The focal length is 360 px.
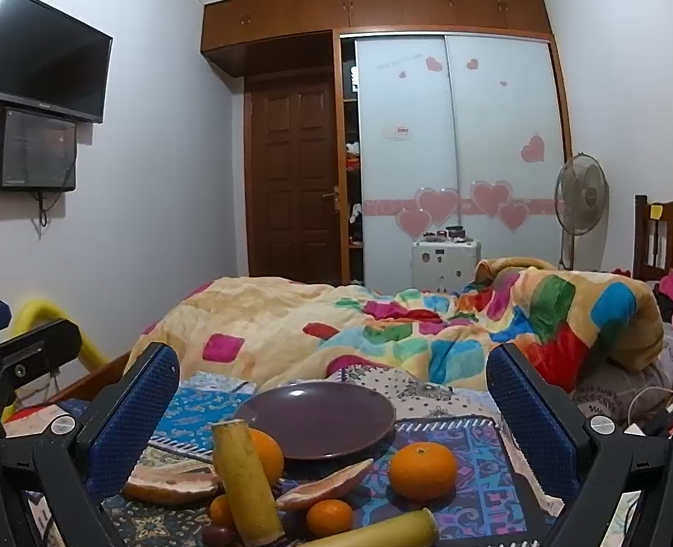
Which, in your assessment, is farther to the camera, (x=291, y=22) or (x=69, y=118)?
(x=291, y=22)

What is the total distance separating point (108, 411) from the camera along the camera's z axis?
72mm

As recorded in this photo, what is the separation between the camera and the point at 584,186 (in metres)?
1.529

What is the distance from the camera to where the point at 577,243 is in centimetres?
184.9

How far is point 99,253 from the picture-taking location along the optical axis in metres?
1.448

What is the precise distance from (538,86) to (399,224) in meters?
1.363

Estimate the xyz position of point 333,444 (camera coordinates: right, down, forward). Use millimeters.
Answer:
(-3, 189, 373)

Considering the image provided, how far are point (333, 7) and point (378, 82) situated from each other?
0.655 m

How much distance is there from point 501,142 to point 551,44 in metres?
0.883

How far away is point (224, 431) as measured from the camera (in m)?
0.263

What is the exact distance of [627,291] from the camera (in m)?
0.539

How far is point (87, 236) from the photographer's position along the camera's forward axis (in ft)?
4.464

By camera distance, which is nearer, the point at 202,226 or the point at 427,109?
the point at 427,109

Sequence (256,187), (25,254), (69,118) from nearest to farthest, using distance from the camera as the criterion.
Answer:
(25,254), (69,118), (256,187)

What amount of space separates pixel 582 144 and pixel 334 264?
205.1cm

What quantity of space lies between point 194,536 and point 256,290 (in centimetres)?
85.5

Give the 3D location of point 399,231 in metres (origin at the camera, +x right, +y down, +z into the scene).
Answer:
(0.394, -0.262, 2.262)

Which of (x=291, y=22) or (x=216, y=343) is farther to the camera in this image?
(x=291, y=22)

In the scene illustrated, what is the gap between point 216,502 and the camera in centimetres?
24.6

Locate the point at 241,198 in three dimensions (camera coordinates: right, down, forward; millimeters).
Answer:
(-814, -630, 3001)

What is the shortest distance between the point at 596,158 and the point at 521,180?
535 millimetres

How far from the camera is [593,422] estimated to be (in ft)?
0.209

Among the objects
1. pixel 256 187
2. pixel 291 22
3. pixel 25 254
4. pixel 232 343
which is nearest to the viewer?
pixel 232 343
